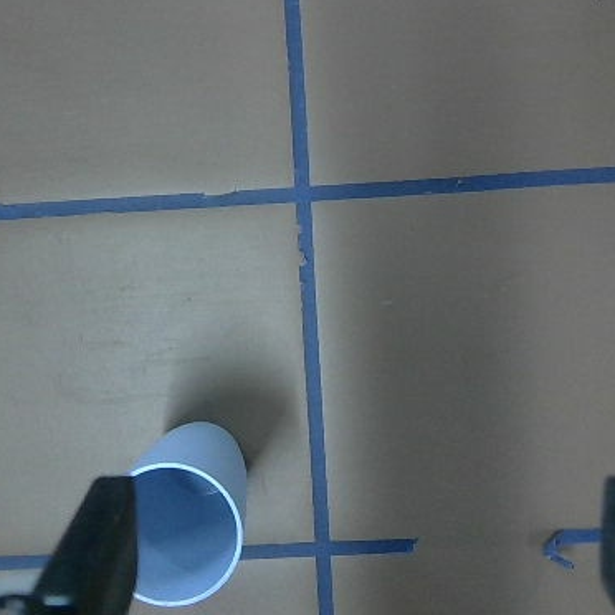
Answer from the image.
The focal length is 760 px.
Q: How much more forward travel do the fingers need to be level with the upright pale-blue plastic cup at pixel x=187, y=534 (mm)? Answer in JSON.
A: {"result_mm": 303}
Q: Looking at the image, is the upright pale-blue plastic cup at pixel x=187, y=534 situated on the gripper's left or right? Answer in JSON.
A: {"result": "left"}
